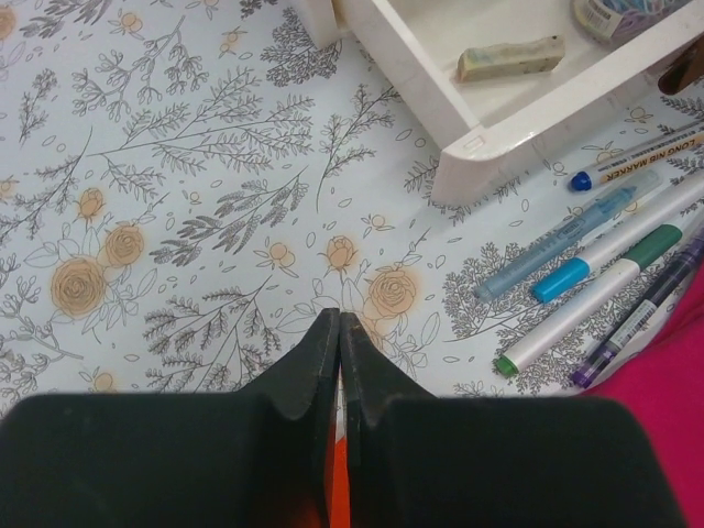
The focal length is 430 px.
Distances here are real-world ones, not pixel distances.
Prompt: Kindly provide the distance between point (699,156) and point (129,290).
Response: 14 in

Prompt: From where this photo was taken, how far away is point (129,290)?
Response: 11 in

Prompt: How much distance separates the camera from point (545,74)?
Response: 10 in

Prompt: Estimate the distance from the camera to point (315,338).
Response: 4 in

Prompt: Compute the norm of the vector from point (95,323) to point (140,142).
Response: 5 in

